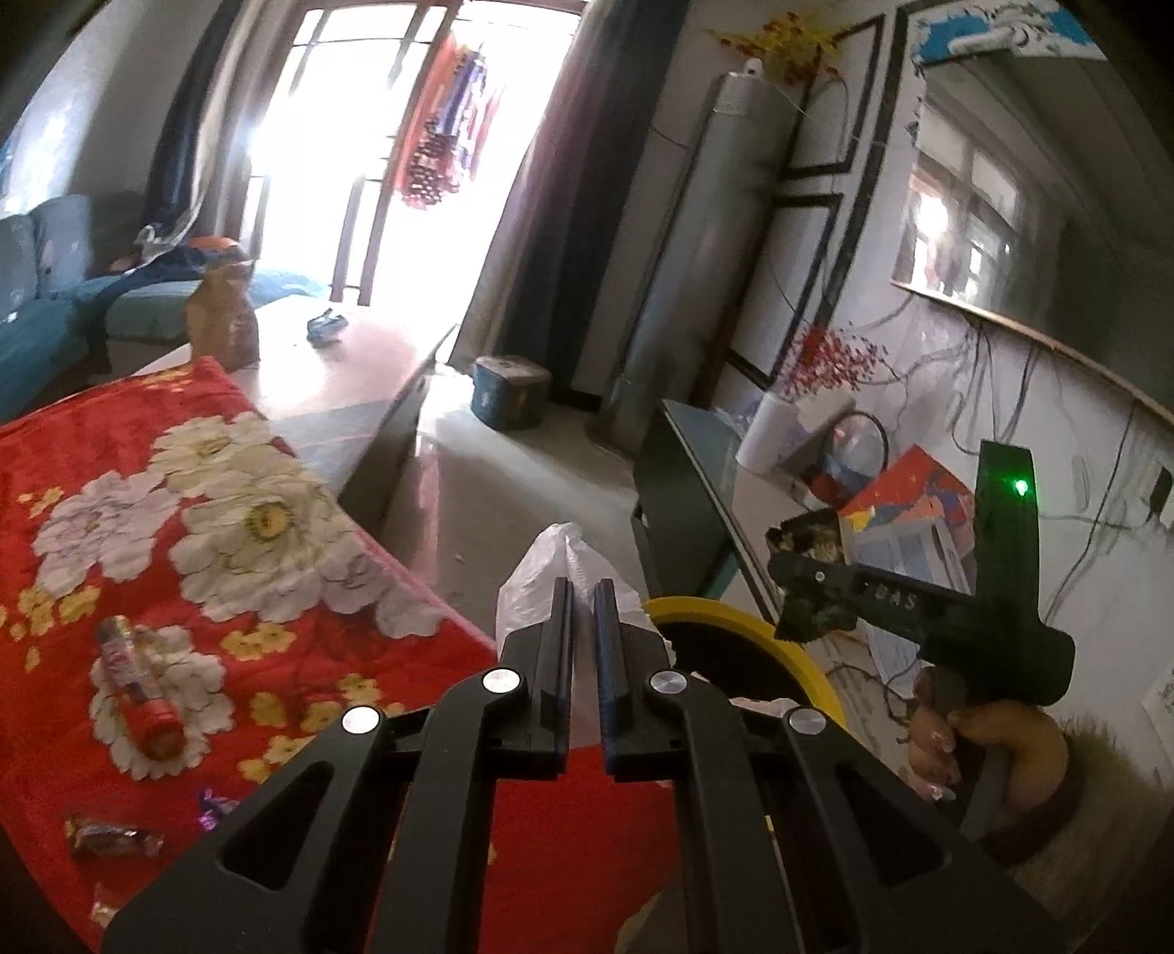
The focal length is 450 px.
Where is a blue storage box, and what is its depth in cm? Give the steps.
Location: (511, 393)
Edges: (472, 392), (547, 396)
Apparent span = √((547 − 472)² + (396 − 392)²) = 75 px
Real span ≈ 31.7 cm
Distance from the camera = focal length × real span / apparent span = 450 × 31.7 / 75 = 190.2 cm
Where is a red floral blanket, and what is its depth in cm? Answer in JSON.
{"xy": [221, 514], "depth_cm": 26.7}
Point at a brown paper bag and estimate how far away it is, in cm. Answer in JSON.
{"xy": [221, 323], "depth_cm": 67.8}
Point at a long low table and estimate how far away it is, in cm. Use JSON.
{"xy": [353, 368], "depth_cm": 95.7}
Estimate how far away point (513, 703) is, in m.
0.071
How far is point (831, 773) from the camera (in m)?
0.049
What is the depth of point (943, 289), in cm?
68.1
